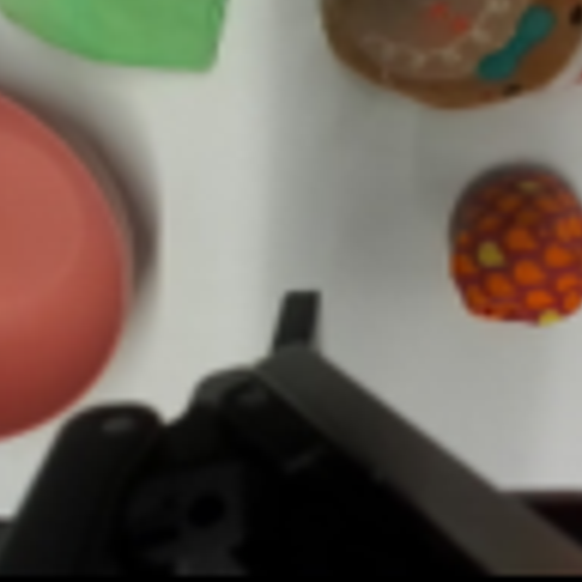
1. If I drew a straight line from the red ball located at 530,245 to the spot at 536,397, how long would it be (cm)? Roughly is fine.
The distance of the red ball located at 530,245 from the spot at 536,397 is about 12 cm.
2. If I drew a straight line from the spot at 203,136 to the spot at 318,257, how long would it be (cm)? Roughly is fine.
The distance of the spot at 203,136 from the spot at 318,257 is about 8 cm.
3. If I drew a straight line from the spot at 154,57 to the spot at 457,142, how long would it be (cm)? Roughly is fine.
The distance of the spot at 154,57 from the spot at 457,142 is about 15 cm.
